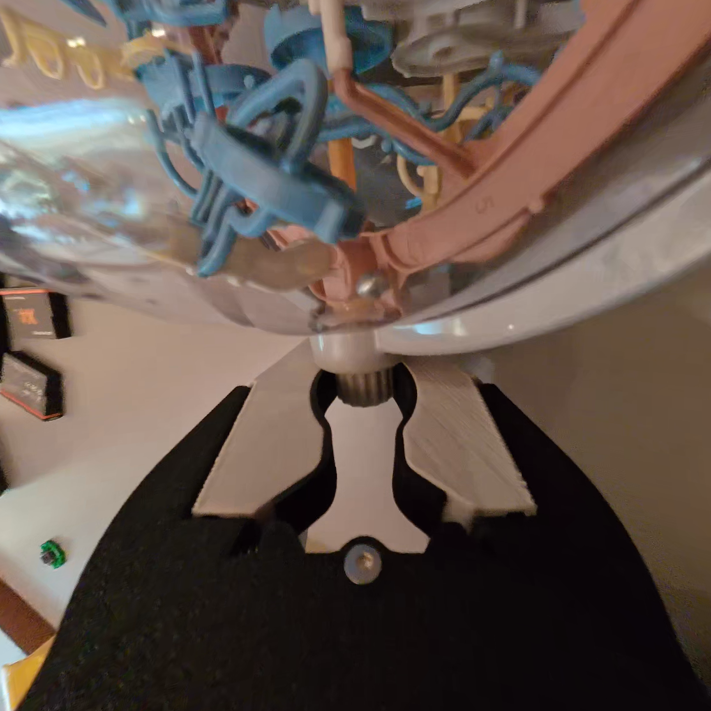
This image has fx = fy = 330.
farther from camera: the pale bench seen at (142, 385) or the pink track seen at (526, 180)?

pale bench

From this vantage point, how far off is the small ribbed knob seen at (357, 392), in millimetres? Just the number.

104

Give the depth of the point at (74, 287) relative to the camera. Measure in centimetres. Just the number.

7.5

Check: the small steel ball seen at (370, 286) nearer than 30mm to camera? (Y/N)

N

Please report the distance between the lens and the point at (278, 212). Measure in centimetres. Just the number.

5.7

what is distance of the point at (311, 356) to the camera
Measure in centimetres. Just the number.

10.7

